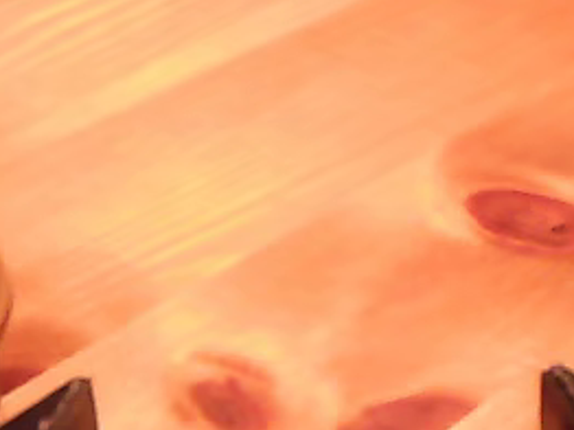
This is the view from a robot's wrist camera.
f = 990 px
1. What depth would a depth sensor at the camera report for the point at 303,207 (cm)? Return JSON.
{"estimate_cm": 18.1}
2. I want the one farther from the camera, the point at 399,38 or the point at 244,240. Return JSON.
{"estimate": "point at 399,38"}
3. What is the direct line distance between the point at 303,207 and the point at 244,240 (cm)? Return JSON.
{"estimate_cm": 1.4}
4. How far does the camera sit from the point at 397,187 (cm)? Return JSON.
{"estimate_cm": 18.6}
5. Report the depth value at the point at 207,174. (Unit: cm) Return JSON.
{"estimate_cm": 18.6}
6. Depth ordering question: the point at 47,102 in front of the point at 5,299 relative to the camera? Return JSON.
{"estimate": false}
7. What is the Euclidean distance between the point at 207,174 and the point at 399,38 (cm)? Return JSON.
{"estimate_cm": 6.0}
